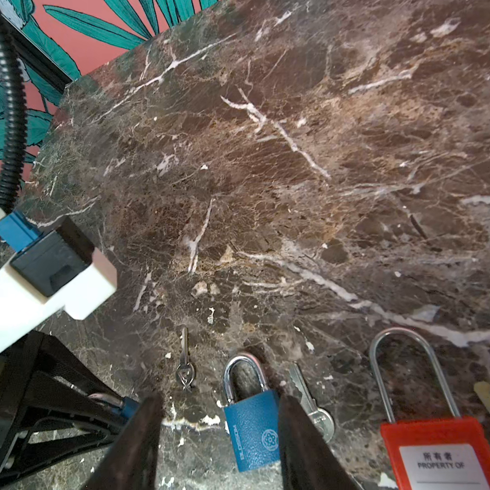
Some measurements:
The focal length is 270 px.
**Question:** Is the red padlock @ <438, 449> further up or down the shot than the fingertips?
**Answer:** down

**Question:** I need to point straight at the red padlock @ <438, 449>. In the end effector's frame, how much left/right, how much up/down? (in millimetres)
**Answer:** right 98 millimetres, down 37 millimetres

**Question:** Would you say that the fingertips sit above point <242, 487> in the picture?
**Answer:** yes

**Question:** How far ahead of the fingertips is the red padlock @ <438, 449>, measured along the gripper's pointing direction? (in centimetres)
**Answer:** 0.8 centimetres

